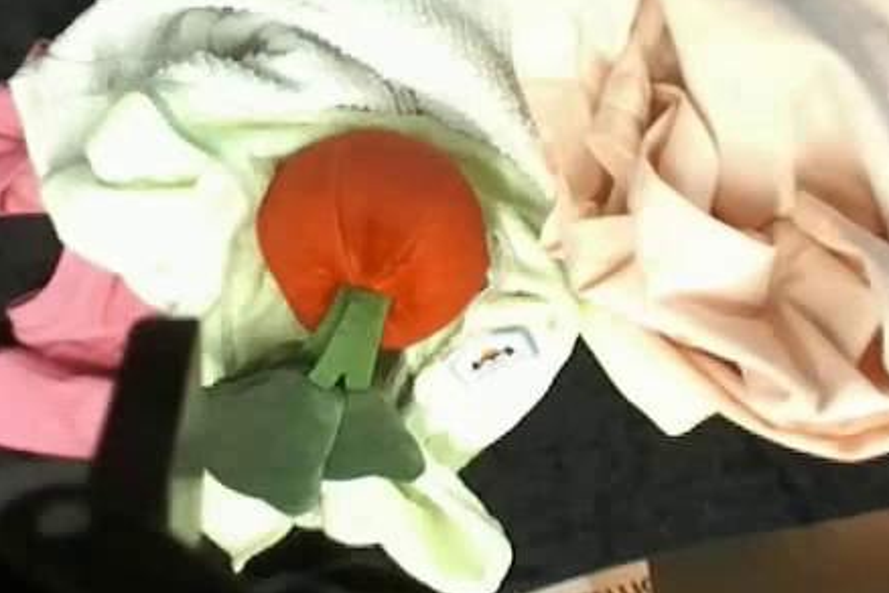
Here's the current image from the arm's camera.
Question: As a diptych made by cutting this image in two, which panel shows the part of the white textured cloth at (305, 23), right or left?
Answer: Left.

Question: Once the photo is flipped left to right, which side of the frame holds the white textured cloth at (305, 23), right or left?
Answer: Right.

